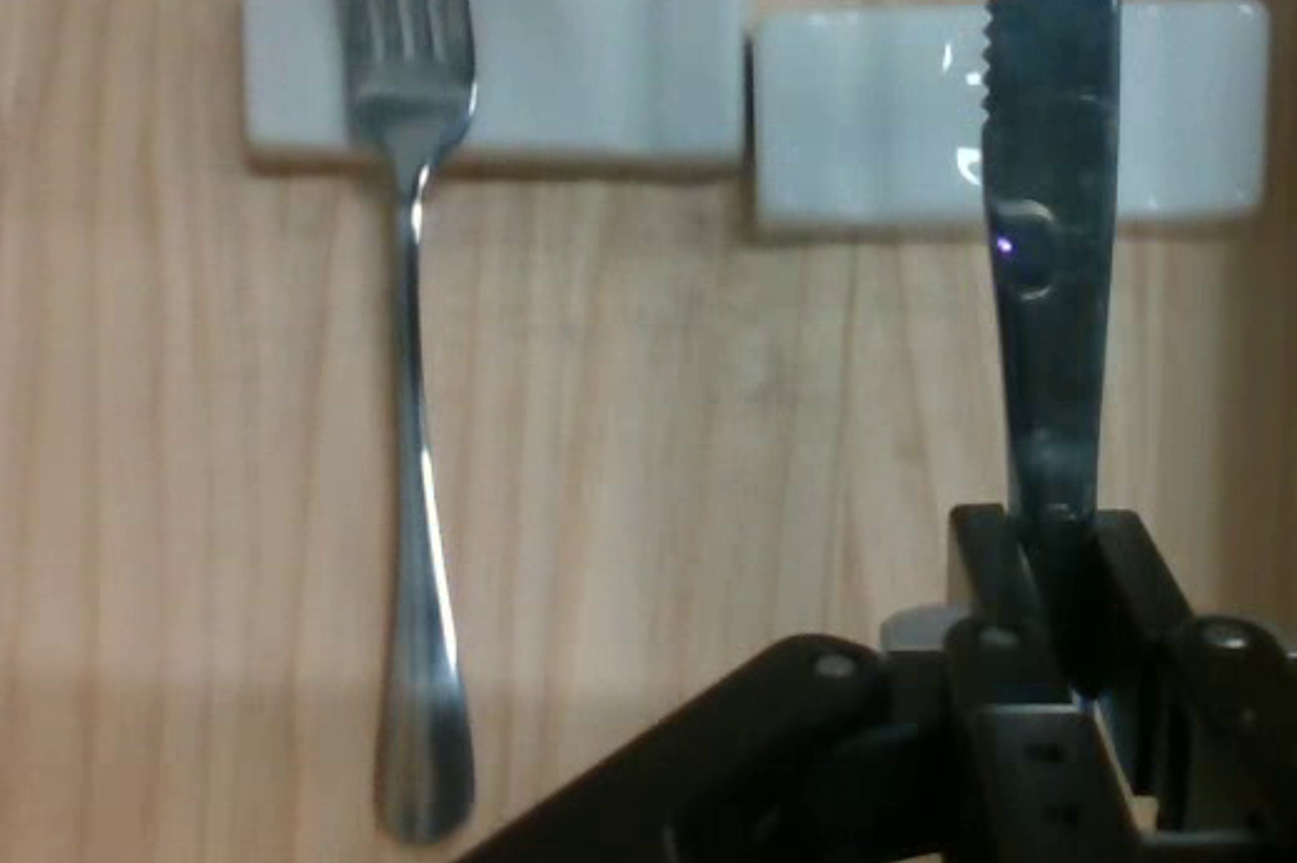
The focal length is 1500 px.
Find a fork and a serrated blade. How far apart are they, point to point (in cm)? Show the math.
Fork: at (402, 1), depth ≈ 33.4 cm
Serrated blade: at (1051, 138), depth ≈ 16.6 cm
Offset across the image ≈ 12.6 cm
Depth offset = 33.4 − 16.6 = 16.8 cm
Distance = √(offset across the image² + depth offset²) = √(12.6² + 16.8²) = 21.0 cm
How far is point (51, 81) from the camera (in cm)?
35.7
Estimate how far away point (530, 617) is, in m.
0.342
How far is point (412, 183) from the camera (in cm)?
34.1
